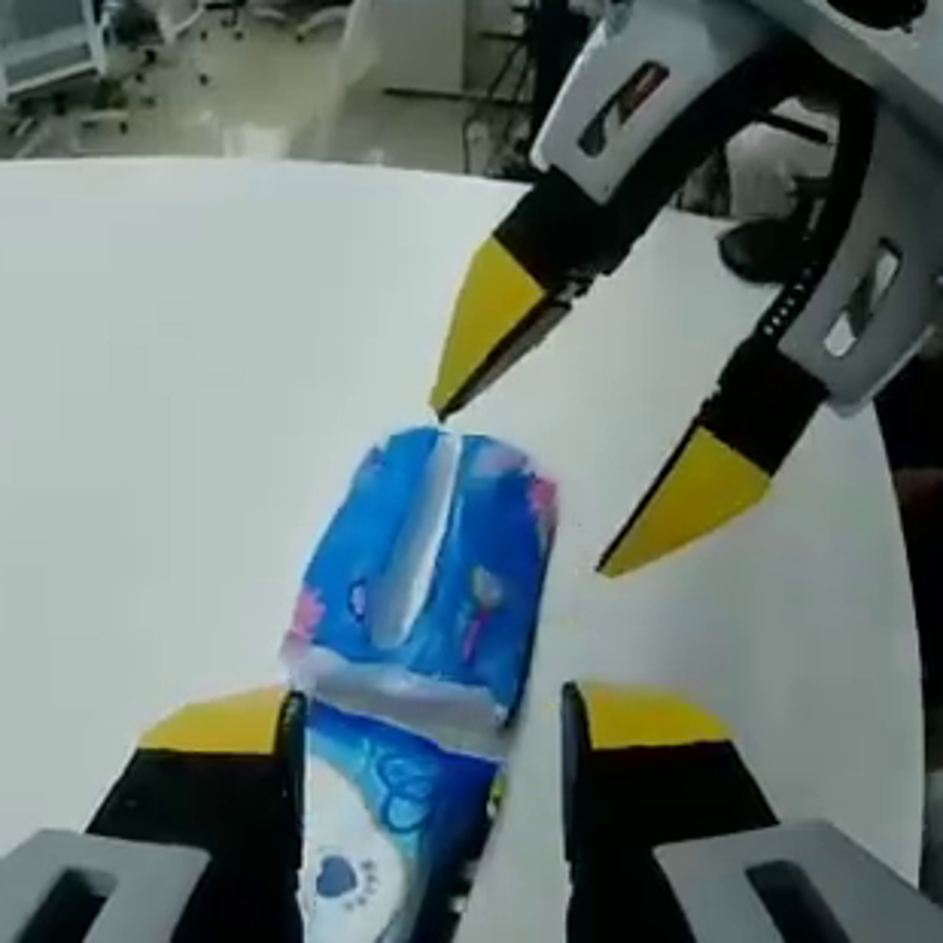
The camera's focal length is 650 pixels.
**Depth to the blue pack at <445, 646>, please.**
I'd estimate 0.238 m.

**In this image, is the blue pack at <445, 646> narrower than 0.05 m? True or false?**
False.

